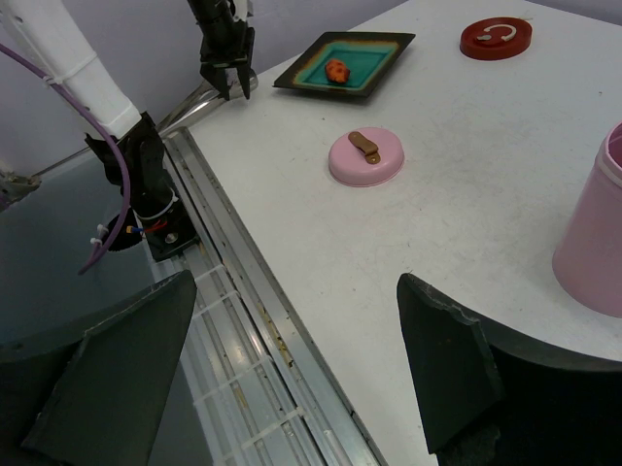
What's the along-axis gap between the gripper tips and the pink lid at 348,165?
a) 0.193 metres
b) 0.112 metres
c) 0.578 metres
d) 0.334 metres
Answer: d
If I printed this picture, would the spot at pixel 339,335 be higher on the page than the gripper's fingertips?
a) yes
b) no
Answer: b
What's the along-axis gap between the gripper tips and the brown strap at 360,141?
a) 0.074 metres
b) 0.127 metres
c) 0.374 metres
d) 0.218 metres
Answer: c
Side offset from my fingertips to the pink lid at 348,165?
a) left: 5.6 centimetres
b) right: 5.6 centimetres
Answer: b
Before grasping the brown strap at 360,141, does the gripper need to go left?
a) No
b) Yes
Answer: a
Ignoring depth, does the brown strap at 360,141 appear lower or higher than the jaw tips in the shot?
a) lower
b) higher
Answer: b
